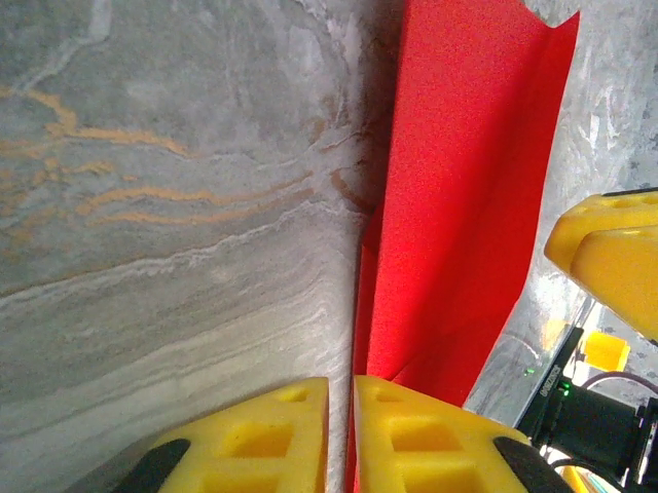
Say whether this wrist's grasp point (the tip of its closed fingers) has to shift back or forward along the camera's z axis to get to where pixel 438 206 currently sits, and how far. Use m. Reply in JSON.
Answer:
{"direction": "forward", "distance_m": 0.029}

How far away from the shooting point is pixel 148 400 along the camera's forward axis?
0.222ft

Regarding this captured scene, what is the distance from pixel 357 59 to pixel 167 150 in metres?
0.05

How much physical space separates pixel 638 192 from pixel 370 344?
12.5 cm

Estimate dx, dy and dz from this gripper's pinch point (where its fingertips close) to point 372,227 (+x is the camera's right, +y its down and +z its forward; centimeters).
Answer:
(0.8, -4.0, 1.0)

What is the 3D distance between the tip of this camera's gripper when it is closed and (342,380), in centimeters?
1.8

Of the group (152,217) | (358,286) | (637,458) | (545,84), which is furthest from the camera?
(637,458)

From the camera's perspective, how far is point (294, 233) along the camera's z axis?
84mm

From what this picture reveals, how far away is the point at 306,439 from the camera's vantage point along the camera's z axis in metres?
0.06

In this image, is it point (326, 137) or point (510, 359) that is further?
point (510, 359)

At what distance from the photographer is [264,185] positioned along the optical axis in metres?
0.07

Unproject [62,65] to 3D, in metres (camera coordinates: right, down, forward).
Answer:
(-0.033, -0.022, 0.048)

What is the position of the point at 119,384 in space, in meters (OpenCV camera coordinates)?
(-0.034, 0.022, 0.063)

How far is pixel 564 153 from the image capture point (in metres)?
0.23

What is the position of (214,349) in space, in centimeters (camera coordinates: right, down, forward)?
(-2.2, 1.9, 7.5)

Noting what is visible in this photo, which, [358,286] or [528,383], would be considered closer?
[358,286]

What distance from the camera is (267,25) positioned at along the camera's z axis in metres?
0.07

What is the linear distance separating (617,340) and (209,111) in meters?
0.58

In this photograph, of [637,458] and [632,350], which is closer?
[637,458]

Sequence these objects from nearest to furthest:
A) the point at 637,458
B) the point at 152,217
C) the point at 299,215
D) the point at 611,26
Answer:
1. the point at 152,217
2. the point at 299,215
3. the point at 611,26
4. the point at 637,458

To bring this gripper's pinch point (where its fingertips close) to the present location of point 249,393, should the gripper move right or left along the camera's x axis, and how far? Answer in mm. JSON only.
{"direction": "left", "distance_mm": 19}

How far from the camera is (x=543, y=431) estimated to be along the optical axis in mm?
349

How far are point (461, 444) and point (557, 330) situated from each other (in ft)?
1.12

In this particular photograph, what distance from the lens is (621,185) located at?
440mm

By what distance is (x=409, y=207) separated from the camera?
0.362 ft

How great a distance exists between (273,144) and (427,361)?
9.9 cm
